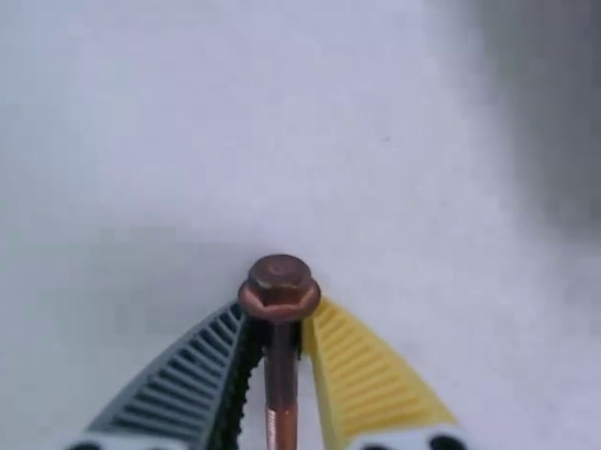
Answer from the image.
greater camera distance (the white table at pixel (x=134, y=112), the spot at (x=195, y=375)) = white table at pixel (x=134, y=112)
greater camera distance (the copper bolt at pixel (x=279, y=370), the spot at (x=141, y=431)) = copper bolt at pixel (x=279, y=370)
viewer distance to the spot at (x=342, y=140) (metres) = 0.120
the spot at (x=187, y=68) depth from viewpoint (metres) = 0.114
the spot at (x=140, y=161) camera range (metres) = 0.124
